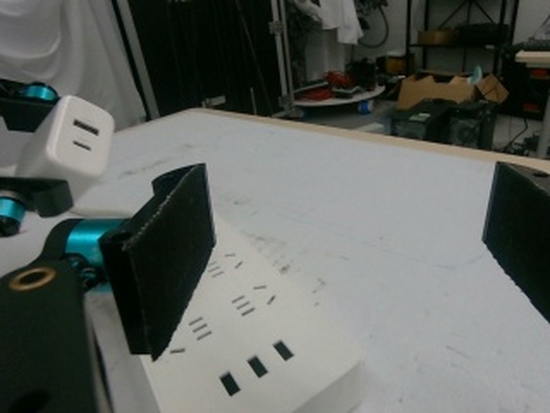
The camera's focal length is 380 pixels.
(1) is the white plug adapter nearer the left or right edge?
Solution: left
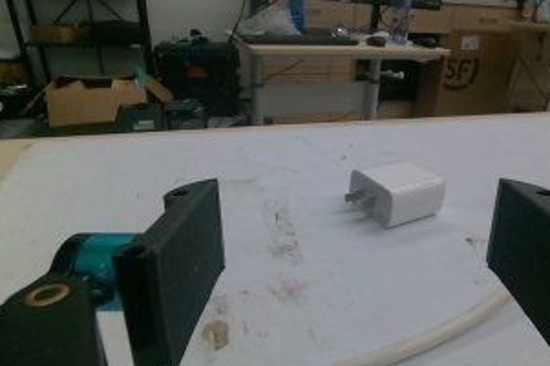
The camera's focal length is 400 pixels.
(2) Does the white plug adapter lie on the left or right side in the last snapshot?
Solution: right
